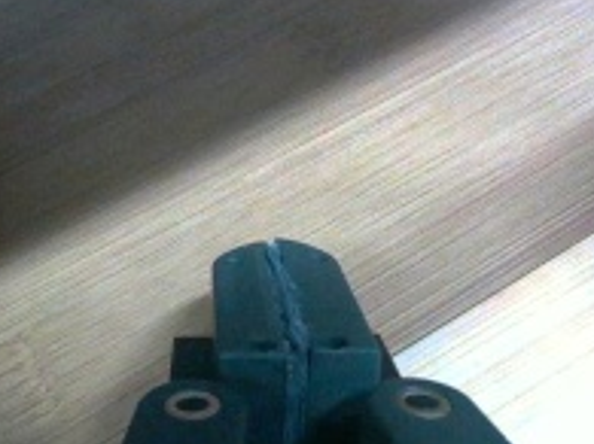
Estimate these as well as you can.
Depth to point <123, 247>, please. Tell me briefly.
The range from the camera to point <123, 247> is 129 millimeters.
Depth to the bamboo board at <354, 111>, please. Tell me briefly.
The range from the camera to the bamboo board at <354, 111> is 148 millimeters.
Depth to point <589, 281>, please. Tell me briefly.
The range from the camera to point <589, 281> is 119 millimeters.
